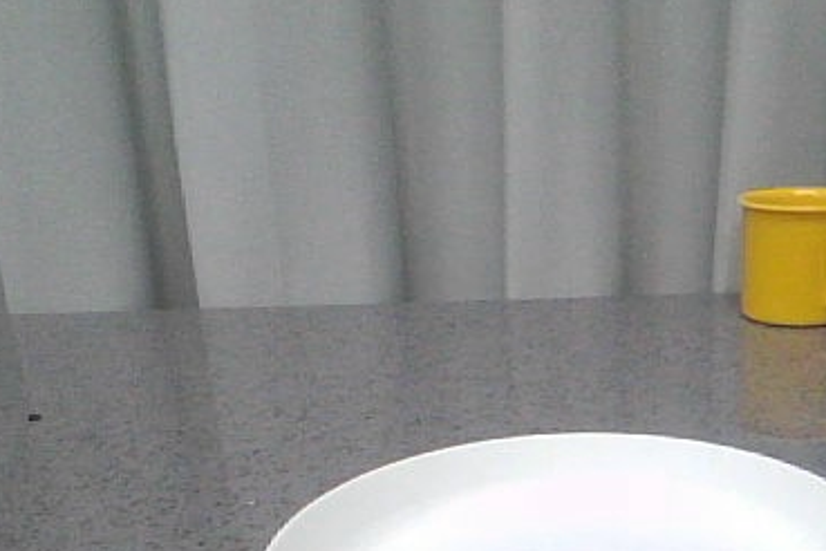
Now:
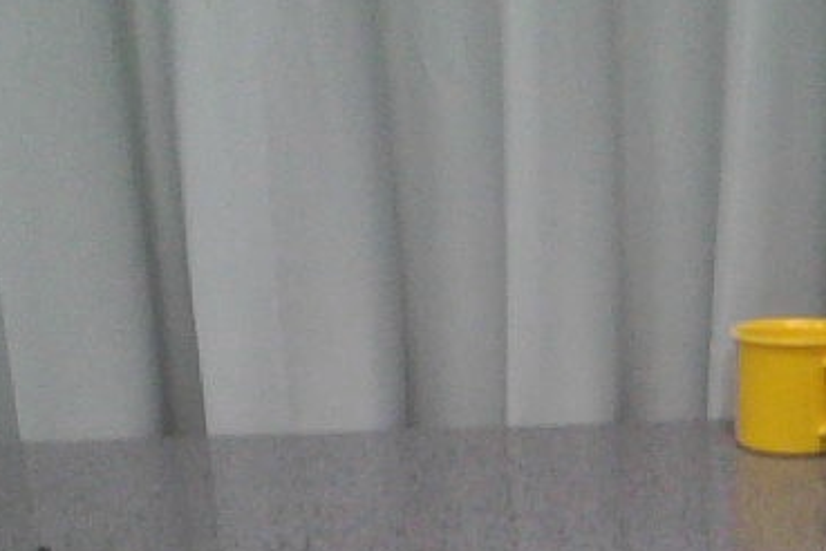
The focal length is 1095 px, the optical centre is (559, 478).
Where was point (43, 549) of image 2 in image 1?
[34, 416]
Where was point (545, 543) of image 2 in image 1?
[545, 411]
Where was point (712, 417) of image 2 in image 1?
[717, 291]
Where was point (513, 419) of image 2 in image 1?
[513, 293]
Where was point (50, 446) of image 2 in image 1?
[39, 319]
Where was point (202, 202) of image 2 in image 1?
[186, 60]
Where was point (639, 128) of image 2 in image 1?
out of view
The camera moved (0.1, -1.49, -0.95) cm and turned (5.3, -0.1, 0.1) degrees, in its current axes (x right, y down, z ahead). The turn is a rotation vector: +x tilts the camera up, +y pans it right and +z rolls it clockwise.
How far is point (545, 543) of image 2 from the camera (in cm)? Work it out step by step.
In image 1: (545, 411)
Lens distortion: small
Corrected for the turn = (545, 411) rotated by (-5.3, 0.1, -0.1) degrees = (547, 512)
Disparity in y = 512 - 543 = -31 px
Pixels from centre = 512 - 478 = 34 px
Depth = (focal length * move down - pixels from centre * move ahead) / disparity = (1095 * (-1.49) - 34 * (-0.95)) / (-31) = (-1631.55 - (-32.3)) / (-31) = -1599.25 / (-31) = 51.6 cm
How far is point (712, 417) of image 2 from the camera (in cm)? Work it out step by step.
In image 1: (717, 291)
Lens distortion: small
Corrected for the turn = (717, 291) rotated by (-5.3, 0.1, -0.1) degrees = (717, 394)
Disparity in y = 394 - 417 = -23 px
Pixels from centre = 394 - 478 = -84 px
Depth = (focal length * move down - pixels from centre * move ahead) / disparity = (1095 * (-1.49) - (-84) * (-0.95)) / (-23) = (-1631.55 - 79.8) / (-23) = -1711.35 / (-23) = 74.4 cm
